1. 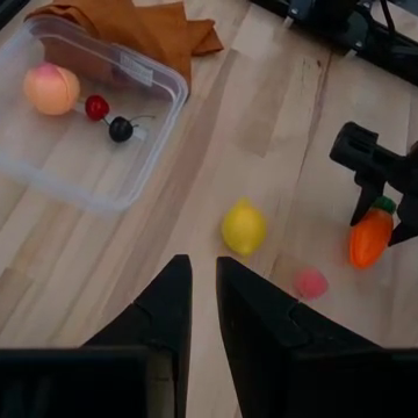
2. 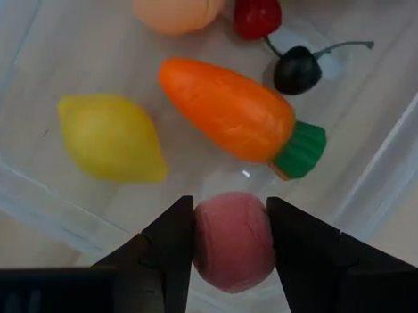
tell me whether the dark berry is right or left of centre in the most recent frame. right
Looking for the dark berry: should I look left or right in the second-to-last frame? left
